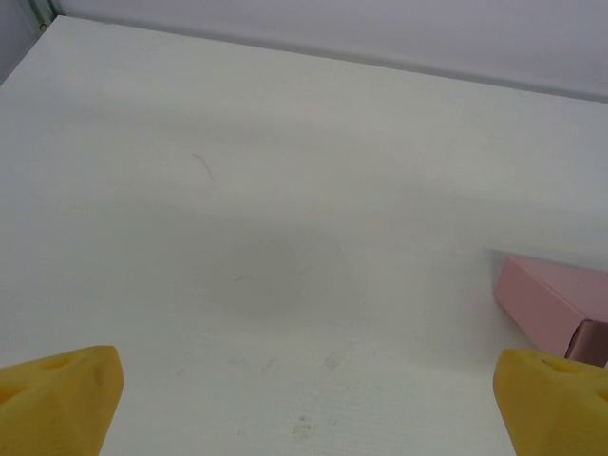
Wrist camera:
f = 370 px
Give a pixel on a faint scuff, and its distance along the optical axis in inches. (205, 165), 15 inches
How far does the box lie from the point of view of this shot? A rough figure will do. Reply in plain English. 10 inches, roughly.
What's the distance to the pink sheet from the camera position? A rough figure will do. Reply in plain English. I can't tell, because I don't see any pink sheet.
